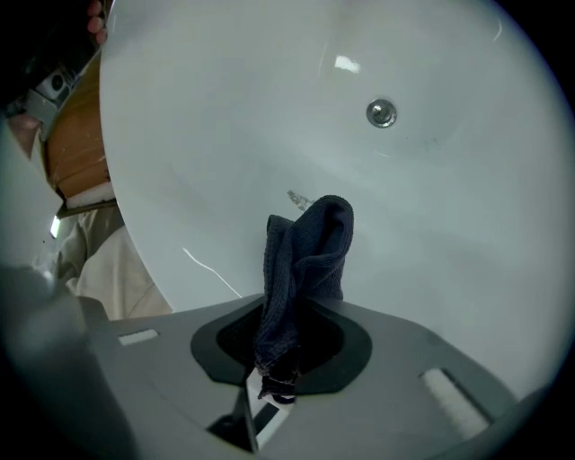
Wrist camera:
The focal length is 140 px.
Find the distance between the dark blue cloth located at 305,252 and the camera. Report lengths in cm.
Approx. 10.9 cm.

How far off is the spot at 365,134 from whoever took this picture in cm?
Approx. 23.6 cm.

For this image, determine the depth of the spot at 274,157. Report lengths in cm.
Approx. 21.5 cm.

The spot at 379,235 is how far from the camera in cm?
Approx. 19.9 cm.

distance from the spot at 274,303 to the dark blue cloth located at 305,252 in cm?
Approx. 4.7 cm.

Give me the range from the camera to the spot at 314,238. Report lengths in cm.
Approx. 11.1 cm.

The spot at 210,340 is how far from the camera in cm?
Approx. 4.5 cm.

